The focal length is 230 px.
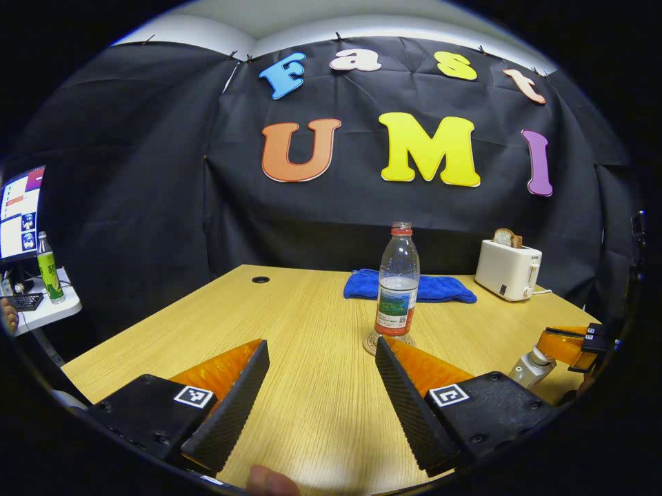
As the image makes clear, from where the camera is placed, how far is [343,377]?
24.4 centimetres

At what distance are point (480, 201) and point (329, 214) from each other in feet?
1.656

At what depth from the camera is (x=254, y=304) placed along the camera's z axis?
45.8 centimetres

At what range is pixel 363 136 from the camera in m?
0.661

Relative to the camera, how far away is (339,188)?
691 mm

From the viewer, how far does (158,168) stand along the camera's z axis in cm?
55.7

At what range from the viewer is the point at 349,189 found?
68.3 cm

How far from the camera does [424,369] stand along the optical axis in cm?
9.6

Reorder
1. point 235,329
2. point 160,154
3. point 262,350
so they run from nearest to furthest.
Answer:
1. point 262,350
2. point 235,329
3. point 160,154

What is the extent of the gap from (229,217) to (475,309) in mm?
880

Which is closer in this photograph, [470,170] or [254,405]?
[254,405]

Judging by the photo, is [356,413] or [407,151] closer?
[356,413]

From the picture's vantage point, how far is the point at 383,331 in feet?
1.004

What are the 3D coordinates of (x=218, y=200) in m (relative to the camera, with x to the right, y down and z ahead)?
(-0.446, -0.220, 0.782)

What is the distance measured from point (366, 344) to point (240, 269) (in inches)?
21.39

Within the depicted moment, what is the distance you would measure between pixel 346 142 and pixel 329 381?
0.754 m

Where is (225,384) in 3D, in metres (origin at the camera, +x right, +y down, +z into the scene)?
(-0.053, 0.078, 0.082)

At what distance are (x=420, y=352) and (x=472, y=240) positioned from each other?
0.655m

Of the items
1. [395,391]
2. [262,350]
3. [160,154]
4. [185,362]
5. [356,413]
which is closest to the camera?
[395,391]

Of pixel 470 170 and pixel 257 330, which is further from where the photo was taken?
pixel 470 170

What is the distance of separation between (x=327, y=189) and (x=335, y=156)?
0.461ft

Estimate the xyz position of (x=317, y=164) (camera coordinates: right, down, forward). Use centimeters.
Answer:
(-4.5, -32.4, 70.8)

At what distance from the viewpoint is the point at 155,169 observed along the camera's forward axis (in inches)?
21.61
